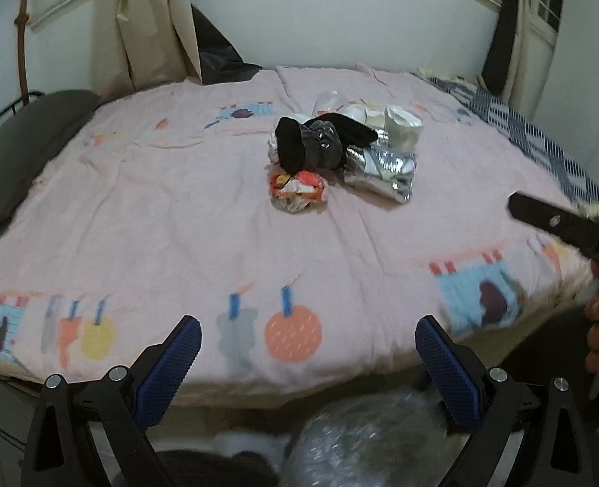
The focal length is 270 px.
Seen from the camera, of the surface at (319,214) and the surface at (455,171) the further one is the surface at (455,171).
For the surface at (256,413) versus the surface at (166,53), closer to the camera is the surface at (256,413).
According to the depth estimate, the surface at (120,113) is 565 mm from the camera.
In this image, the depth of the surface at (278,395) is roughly 194 mm.
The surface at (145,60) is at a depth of 631 mm.
